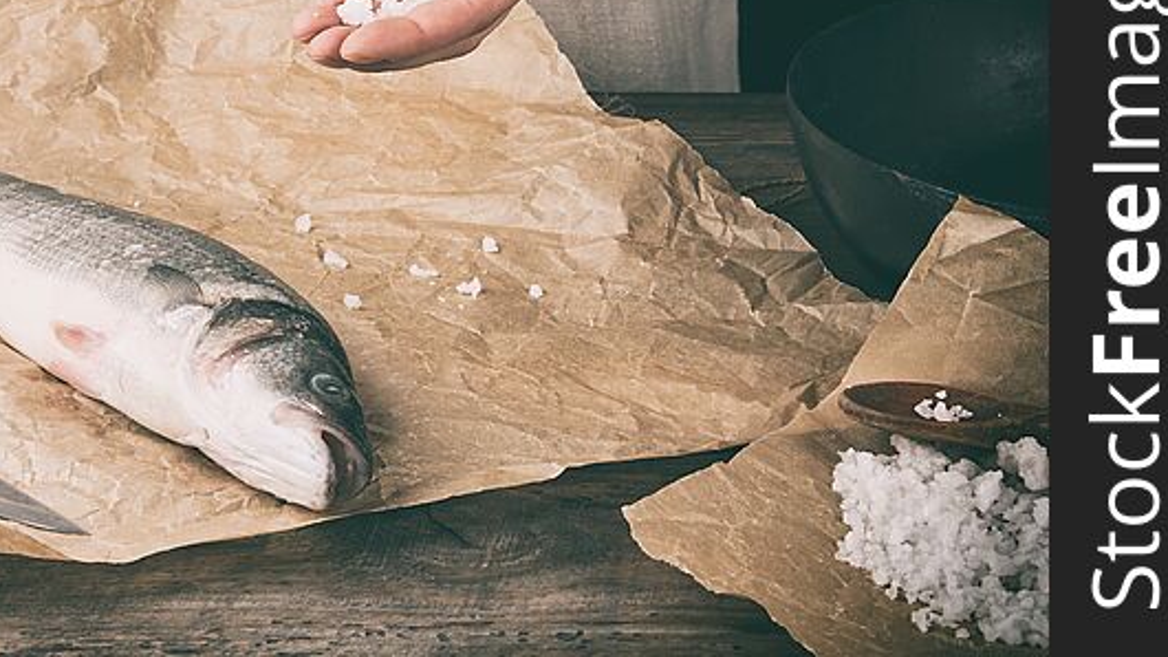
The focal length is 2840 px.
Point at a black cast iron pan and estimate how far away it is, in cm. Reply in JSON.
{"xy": [926, 115], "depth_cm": 126.0}
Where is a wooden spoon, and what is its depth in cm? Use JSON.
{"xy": [935, 431], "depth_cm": 105.9}
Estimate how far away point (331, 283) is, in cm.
121.6
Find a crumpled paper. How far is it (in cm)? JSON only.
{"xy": [241, 175], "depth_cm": 131.2}
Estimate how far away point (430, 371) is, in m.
1.143
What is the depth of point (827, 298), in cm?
117.8
